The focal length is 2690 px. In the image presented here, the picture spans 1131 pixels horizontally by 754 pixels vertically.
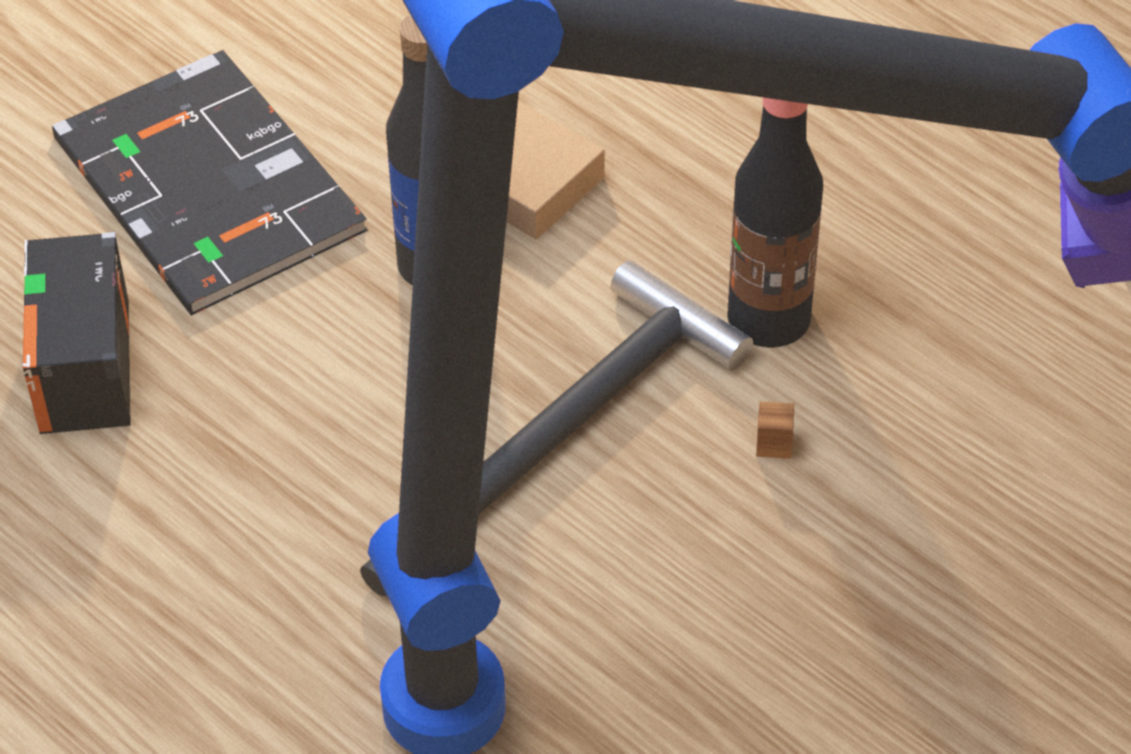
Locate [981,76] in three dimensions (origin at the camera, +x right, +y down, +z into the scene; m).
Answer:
(0.218, -0.158, 1.411)

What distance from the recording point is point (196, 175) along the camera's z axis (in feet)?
6.55

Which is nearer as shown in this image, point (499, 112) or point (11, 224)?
point (499, 112)

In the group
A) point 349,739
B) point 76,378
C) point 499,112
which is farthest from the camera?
point 76,378

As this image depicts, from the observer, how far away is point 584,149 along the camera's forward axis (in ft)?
6.52

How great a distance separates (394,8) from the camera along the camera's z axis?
2.13 meters

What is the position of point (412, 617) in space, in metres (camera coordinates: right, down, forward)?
(-0.089, 0.140, 1.563)

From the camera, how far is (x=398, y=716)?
5.481ft

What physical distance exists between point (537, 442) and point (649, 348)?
115mm

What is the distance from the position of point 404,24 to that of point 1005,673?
1.898 feet

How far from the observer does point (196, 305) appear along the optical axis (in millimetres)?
1926

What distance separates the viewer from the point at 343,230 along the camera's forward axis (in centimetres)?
196.2

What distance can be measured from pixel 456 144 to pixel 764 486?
58.1 centimetres

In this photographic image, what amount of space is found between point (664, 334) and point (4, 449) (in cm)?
46.3

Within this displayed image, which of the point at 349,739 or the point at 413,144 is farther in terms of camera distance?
the point at 413,144

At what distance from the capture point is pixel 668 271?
1.95 metres

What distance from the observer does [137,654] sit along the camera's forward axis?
5.714ft
